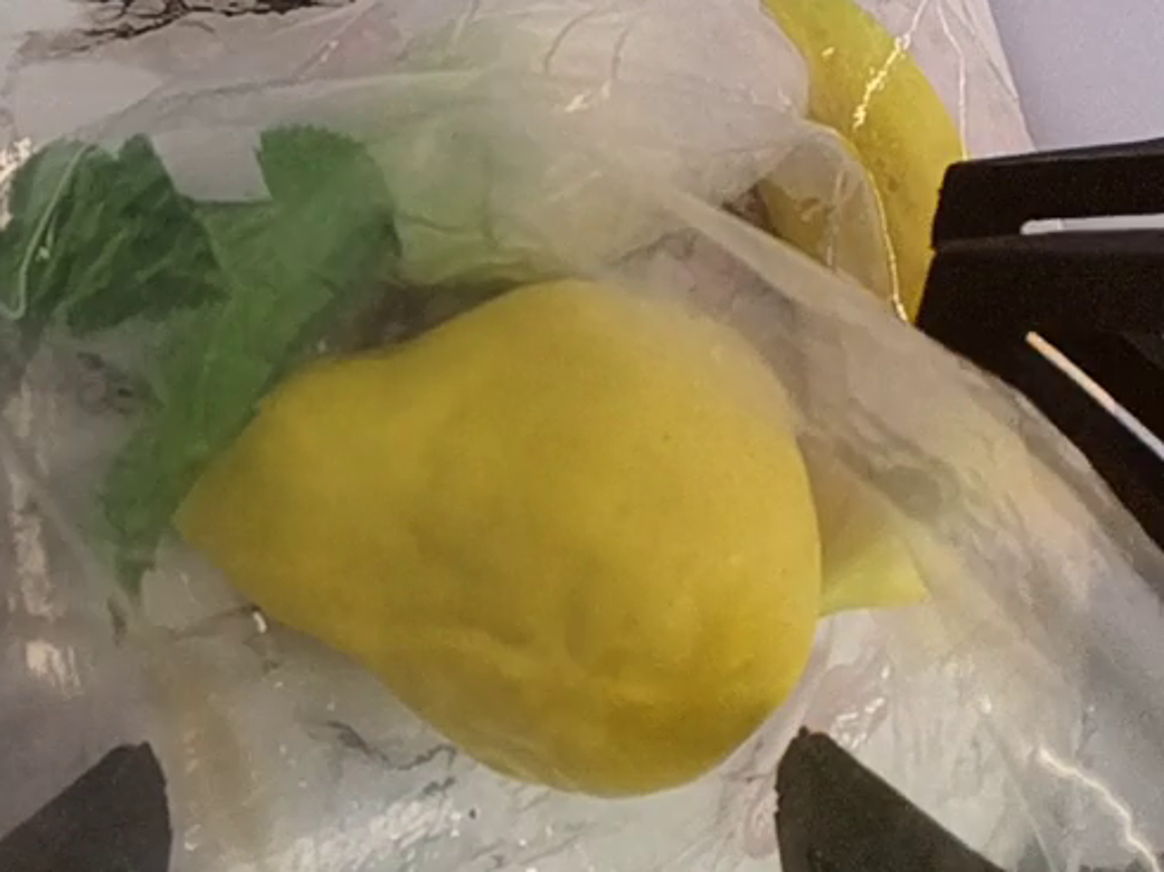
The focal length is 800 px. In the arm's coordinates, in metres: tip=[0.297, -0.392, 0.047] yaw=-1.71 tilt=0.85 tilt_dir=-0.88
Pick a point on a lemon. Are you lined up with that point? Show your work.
Lemon: pixel (522, 527)
Where the gripper would land if lowered straight down: (337, 731)
Error right in the image: about -0.004 m
Error up in the image: about 0.035 m
Image right, in the arm's axes = (cos(yaw), sin(yaw)) = (cos(-1.71), sin(-1.71)) = (-0.139, -0.990)
Image up, in the arm's axes = (-sin(yaw), cos(yaw)) = (0.990, -0.139)
Move = error right * image right + error up * image up = -0.004 * (-0.139, -0.990) + 0.035 * (0.990, -0.139) = (0.035, -0.001) m
Target = tip + move = (0.297, -0.392) + (0.035, -0.001) = (0.332, -0.393) m
Distance to move = sqrt(0.035^2 + (-0.001)^2) = 0.035 m
Lined up (within 0.02 m)? 0.035 >= 0.02, so no
